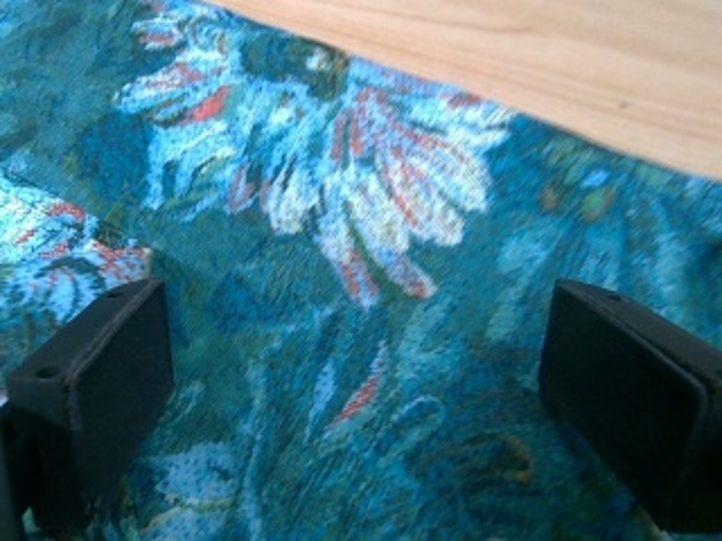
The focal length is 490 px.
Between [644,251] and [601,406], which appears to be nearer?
[601,406]

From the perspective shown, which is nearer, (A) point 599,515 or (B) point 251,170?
(A) point 599,515

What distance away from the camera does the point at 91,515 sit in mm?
64

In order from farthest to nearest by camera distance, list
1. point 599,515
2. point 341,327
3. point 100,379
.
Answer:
point 341,327, point 599,515, point 100,379

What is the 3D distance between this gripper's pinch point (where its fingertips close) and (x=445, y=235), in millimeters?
29

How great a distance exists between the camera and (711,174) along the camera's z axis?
5.93 inches

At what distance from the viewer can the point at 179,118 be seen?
0.435 feet

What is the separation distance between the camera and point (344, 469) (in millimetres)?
96

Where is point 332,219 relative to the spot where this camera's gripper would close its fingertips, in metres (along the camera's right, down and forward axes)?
(-0.005, -0.019, 0.011)

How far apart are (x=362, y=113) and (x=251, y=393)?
0.259ft

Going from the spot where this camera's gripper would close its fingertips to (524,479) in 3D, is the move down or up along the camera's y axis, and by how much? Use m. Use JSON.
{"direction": "down", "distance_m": 0.033}

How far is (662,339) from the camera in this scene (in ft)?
0.23

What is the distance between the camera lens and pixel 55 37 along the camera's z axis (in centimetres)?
14.4

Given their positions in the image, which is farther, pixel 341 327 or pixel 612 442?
pixel 341 327

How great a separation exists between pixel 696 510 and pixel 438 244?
0.07 meters

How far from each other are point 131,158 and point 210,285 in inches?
1.74

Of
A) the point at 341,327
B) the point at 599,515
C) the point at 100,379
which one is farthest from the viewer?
the point at 341,327

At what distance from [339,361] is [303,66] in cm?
8.5

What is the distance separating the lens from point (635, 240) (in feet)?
0.39

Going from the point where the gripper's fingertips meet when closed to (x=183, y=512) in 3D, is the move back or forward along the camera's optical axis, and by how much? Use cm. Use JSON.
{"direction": "back", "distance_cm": 2.2}

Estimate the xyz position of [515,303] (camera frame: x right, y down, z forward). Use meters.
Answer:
(0.034, 0.007, 0.112)

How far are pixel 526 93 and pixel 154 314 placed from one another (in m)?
0.14

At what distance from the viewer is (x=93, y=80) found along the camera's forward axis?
0.14m

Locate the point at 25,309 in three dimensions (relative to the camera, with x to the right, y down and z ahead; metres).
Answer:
(-0.076, 0.009, 0.104)

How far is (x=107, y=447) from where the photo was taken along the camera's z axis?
0.07 meters

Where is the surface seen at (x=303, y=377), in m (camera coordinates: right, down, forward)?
(-0.012, 0.023, 0.104)

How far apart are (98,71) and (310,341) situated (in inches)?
4.13
